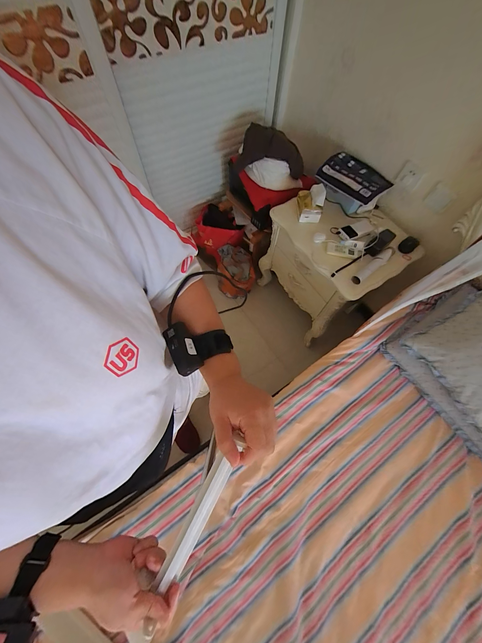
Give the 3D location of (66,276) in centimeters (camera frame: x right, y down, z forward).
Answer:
(-13.5, -3.5, 19.0)

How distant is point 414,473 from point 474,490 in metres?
0.188

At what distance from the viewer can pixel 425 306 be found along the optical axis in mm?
1002

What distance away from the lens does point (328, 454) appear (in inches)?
31.45

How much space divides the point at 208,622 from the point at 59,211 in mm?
959

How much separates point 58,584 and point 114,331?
315mm

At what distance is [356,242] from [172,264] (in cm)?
96.1

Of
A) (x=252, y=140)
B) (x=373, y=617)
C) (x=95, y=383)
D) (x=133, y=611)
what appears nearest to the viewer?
(x=95, y=383)

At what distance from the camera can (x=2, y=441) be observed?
0.199 metres

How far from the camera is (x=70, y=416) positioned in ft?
0.770

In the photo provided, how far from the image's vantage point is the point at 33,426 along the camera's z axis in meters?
0.218

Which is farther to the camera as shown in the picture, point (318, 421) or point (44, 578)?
point (318, 421)

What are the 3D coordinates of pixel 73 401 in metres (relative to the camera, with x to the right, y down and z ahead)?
(-0.153, 0.073, 0.225)

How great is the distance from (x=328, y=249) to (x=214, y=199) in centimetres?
84.6

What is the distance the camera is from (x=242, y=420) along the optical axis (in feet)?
0.967

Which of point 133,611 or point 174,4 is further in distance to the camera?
point 174,4

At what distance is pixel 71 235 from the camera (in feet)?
0.616

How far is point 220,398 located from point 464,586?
0.969 m

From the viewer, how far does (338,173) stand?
107.7 cm

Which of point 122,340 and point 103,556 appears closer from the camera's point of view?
point 122,340

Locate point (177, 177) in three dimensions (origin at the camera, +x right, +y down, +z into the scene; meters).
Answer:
(-0.358, -0.816, 1.386)

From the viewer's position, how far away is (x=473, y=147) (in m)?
0.909

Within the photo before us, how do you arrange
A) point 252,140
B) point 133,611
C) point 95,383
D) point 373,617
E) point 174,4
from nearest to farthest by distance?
point 95,383
point 133,611
point 373,617
point 174,4
point 252,140
